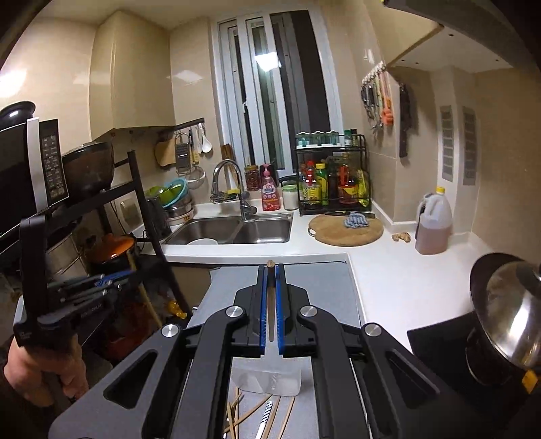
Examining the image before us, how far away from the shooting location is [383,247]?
0.722 metres

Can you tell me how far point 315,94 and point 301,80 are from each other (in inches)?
5.07

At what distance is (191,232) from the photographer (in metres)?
1.276

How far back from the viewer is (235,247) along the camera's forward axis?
90.0cm

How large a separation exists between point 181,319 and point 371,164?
1.329 m

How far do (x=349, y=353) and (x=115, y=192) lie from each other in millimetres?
825

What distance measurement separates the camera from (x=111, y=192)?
58.7 cm

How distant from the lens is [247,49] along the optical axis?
3.437 feet

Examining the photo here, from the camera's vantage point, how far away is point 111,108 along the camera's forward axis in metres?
0.661

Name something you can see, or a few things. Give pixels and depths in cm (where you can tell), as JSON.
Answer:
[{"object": "round wooden board", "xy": [345, 230], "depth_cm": 86.7}, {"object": "double sink", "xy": [233, 230]}, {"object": "paler chopstick", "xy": [270, 314]}, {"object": "lidded wok", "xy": [507, 303]}, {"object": "oil jug", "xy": [434, 222], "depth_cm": 56.9}, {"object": "black shelf rack", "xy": [142, 209], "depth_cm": 76.7}]

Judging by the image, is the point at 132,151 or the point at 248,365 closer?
the point at 248,365

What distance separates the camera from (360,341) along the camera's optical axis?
2.50 inches

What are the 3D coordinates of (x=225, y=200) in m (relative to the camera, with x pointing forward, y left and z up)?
(1.205, 0.264, 0.121)

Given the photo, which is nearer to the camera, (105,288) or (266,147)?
(105,288)

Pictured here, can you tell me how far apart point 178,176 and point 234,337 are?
1480 millimetres

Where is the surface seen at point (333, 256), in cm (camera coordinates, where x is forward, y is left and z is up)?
(75.5, -23.7, -13.5)

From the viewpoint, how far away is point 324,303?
1.903 feet

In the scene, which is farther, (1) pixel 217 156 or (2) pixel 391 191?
(1) pixel 217 156
